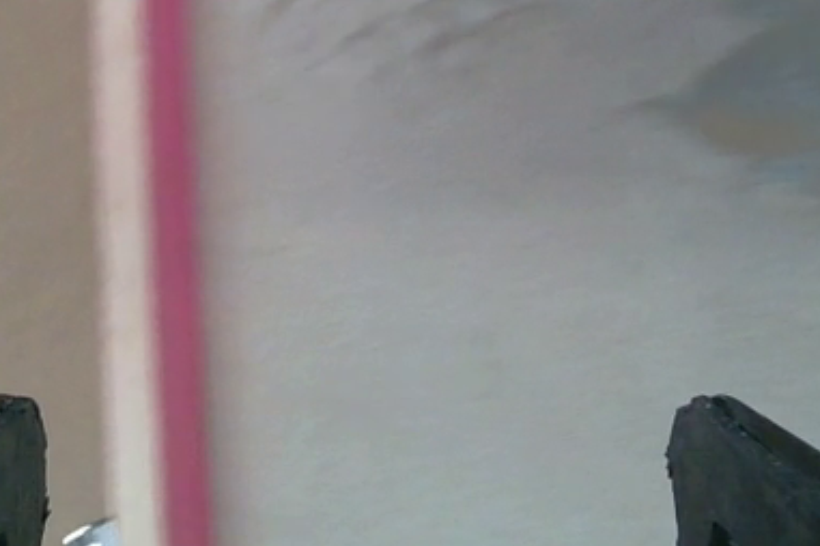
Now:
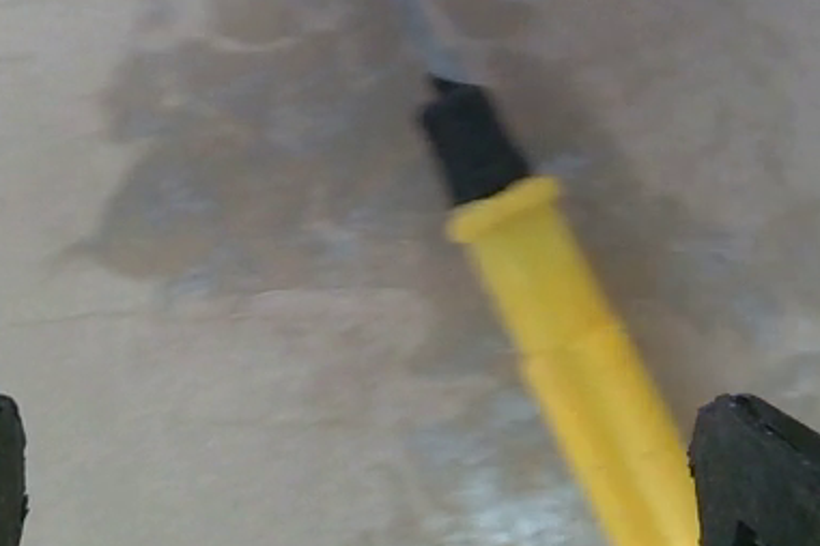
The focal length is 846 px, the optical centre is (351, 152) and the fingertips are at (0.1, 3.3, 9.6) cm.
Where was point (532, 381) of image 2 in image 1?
out of view
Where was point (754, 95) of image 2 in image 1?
out of view
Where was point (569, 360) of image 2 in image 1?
out of view
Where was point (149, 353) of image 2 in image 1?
[705, 227]
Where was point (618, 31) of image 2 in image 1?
out of view
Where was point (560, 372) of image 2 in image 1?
out of view
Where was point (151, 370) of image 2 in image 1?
[702, 244]
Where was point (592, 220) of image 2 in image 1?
out of view
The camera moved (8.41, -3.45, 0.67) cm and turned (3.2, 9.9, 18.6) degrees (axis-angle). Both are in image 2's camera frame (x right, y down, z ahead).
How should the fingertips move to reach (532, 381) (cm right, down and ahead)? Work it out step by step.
Match in image 1: out of view, so can't triangulate
Depth by eye ≈ 13.5 cm
Right of the camera = (x - centre x) * depth / focal length = (532 - 351) * 13.5 / 846 = 2.9 cm
Down from the camera = (y - centre y) * depth / focal length = (381 - 152) * 13.5 / 846 = 3.7 cm
Offset = (right, down, depth) - fingertips = (2.9, 3.7, 13.5) - (0.1, 3.3, 9.6) = (2.8, 0.4, 3.9) cm
Between the fingers? no
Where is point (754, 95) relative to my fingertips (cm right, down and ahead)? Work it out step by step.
Match in image 1: out of view, so can't triangulate
Depth by eye ≈ 14.0 cm
Right of the camera = (x - centre x) * depth / focal length = (754 - 351) * 14.0 / 846 = 6.7 cm
Down from the camera = (y - centre y) * depth / focal length = (95 - 152) * 14.0 / 846 = -0.9 cm
Offset = (right, down, depth) - fingertips = (6.7, -0.9, 14.0) - (0.1, 3.3, 9.6) = (6.6, -4.2, 4.4) cm
Between the fingers? no
